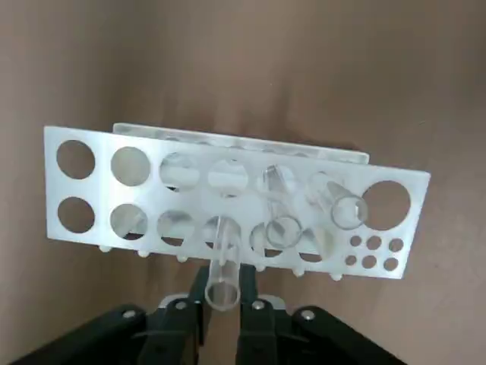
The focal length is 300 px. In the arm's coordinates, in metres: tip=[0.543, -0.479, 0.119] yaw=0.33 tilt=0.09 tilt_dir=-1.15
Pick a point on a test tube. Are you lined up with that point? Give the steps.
Test tube: pixel (346, 207)
Where the gripper would land: (228, 282)
Error right in the image: about 0.065 m
Error up in the image: about 0.037 m
Image right, in the arm's axes = (cos(yaw), sin(yaw)) = (cos(0.33), sin(0.33)) = (0.946, 0.324)
Image up, in the arm's axes = (-sin(yaw), cos(yaw)) = (-0.324, 0.946)
Move = error right * image right + error up * image up = 0.065 * (0.946, 0.324) + 0.037 * (-0.324, 0.946) = (0.050, 0.056) m
Target = tip + move = (0.543, -0.479) + (0.050, 0.056) = (0.593, -0.423) m
Length of the move = sqrt(0.050^2 + 0.056^2) = 0.075 m
Lined up (within 0.02 m)? 0.075 >= 0.02, so no
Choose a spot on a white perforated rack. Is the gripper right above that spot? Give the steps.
White perforated rack: pixel (201, 203)
Where the gripper would land: (228, 282)
Error right in the image: about -0.017 m
Error up in the image: about 0.037 m
Image right, in the arm's axes = (cos(yaw), sin(yaw)) = (cos(0.33), sin(0.33)) = (0.946, 0.324)
Image up, in the arm's axes = (-sin(yaw), cos(yaw)) = (-0.324, 0.946)
Move = error right * image right + error up * image up = -0.017 * (0.946, 0.324) + 0.037 * (-0.324, 0.946) = (-0.028, 0.029) m
Target = tip + move = (0.543, -0.479) + (-0.028, 0.029) = (0.515, -0.450) m
Length of the move = sqrt((-0.028)^2 + 0.029^2) = 0.040 m
Lined up (within 0.02 m)? 0.040 >= 0.02, so no
